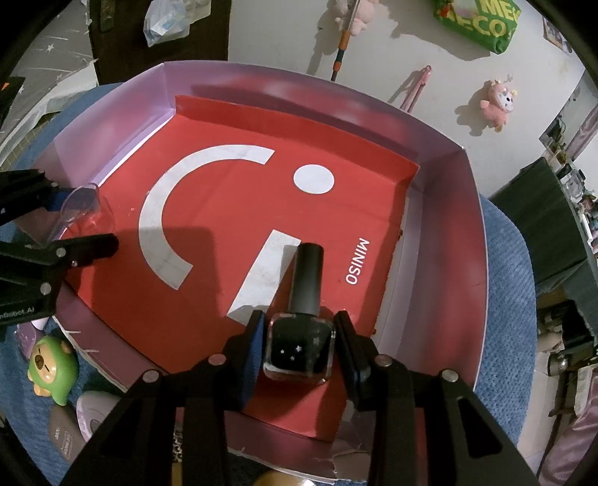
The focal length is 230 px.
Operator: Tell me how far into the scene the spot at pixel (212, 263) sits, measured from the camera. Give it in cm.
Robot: 13.8
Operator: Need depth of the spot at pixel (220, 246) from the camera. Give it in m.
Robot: 0.143
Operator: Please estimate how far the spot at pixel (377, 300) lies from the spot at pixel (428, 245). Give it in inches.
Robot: 2.2
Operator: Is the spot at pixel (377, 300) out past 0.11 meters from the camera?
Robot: Yes
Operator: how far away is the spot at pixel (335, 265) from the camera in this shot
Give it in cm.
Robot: 14.7
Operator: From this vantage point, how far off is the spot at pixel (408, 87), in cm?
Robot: 77.2
